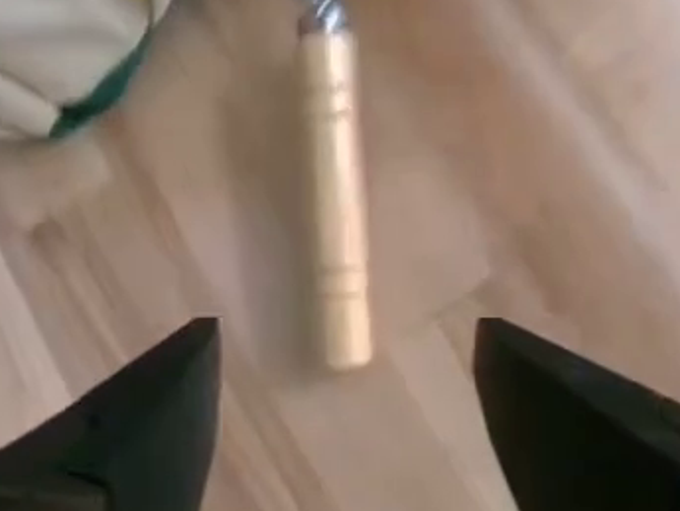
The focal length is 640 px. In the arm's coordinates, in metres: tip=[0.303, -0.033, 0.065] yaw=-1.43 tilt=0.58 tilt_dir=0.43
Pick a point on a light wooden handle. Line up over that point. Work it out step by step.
Light wooden handle: at (334, 200)
Going straight down, the gripper lands at: (382, 345)
Offset right in the picture ≈ -0.012 m
Offset up in the picture ≈ 0.042 m
Picture right, in the arm's axes = (cos(yaw), sin(yaw)) = (cos(-1.43), sin(-1.43)) = (0.140, -0.990)
Picture up, in the arm's axes = (-sin(yaw), cos(yaw)) = (0.990, 0.140)
Move = offset right · picture right + offset up · picture up = -0.012 · (0.140, -0.990) + 0.042 · (0.990, 0.140) = (0.040, 0.018) m
New position = tip + move = (0.303, -0.033) + (0.040, 0.018) = (0.343, -0.015) m
Distance to move = √(0.040² + 0.018²) = 0.044 m
Already lined up (within 0.02 m)? 0.044 ≥ 0.02, so no
